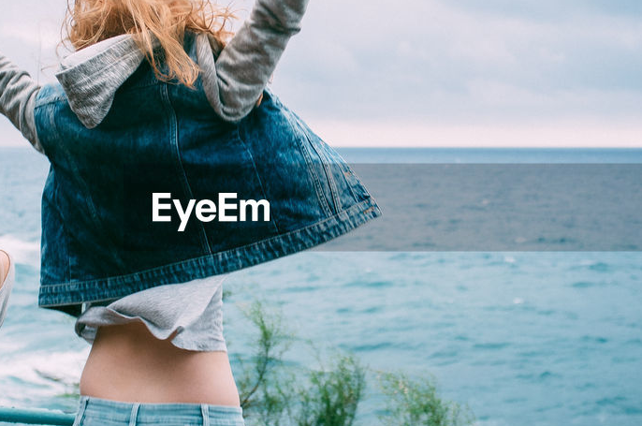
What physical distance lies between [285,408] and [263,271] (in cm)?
3674

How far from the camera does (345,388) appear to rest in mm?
10475

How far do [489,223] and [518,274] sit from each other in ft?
63.1

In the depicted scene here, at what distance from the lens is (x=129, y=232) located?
1.35 m

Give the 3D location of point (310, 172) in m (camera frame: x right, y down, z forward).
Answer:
(-0.02, -0.06, 1.34)

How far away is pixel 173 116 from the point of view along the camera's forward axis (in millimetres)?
1288

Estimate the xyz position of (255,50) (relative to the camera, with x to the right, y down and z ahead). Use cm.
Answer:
(-9, -22, 121)

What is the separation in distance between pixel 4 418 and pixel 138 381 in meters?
1.02

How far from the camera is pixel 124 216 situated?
135cm

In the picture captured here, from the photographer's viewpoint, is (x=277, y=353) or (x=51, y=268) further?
(x=277, y=353)

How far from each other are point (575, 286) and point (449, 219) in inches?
952

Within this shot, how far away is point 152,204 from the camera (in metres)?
1.33

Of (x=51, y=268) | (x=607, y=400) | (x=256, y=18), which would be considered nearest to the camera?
(x=256, y=18)

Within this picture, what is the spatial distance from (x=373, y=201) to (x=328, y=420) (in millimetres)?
9183

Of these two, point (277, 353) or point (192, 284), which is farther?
point (277, 353)

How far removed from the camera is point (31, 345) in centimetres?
2167

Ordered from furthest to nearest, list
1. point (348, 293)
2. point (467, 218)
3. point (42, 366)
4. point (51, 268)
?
point (467, 218)
point (348, 293)
point (42, 366)
point (51, 268)

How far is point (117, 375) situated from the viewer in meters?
1.33

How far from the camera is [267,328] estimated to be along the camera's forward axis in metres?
10.2

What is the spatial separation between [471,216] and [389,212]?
25.8ft

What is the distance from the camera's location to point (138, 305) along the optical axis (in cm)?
129

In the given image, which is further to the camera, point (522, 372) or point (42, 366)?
point (522, 372)

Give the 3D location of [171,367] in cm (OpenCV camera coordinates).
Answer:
(-22, 22, 131)
